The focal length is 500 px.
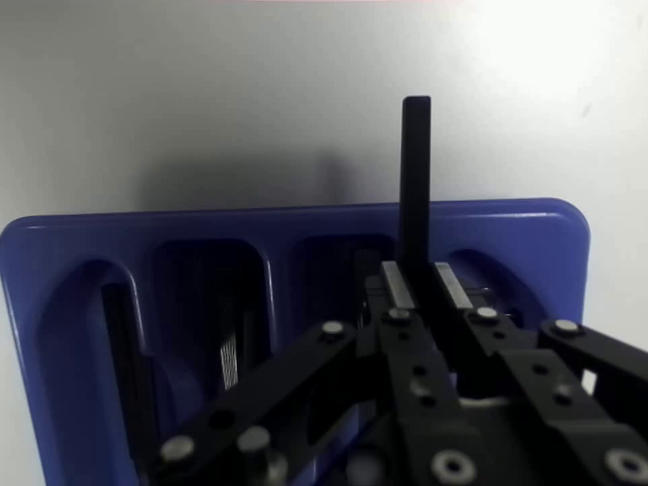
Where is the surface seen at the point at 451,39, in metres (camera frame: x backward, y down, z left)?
(-0.245, -0.101, -0.063)

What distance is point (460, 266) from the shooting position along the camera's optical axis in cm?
23.9

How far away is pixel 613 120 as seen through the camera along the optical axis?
0.247m

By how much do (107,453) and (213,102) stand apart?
22.4cm

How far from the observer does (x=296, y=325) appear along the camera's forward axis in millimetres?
236

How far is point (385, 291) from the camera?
0.153 m

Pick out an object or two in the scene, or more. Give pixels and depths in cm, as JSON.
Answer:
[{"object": "utensil handle", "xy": [415, 169], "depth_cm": 16.9}, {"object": "black handle", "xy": [121, 331], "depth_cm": 28.5}]

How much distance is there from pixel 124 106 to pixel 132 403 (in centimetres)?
17.1

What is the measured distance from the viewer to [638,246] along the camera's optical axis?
0.854ft

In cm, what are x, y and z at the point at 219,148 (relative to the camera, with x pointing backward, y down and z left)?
(-26.9, -5.1, 5.6)

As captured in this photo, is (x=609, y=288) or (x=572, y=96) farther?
(x=609, y=288)

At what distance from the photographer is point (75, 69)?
26.7cm

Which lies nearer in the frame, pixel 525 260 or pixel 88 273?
pixel 525 260

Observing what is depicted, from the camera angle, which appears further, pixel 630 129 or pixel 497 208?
pixel 630 129

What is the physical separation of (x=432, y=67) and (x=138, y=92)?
0.155 meters

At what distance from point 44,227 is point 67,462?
13.9 cm

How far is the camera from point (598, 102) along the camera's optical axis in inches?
9.66

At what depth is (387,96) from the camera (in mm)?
255
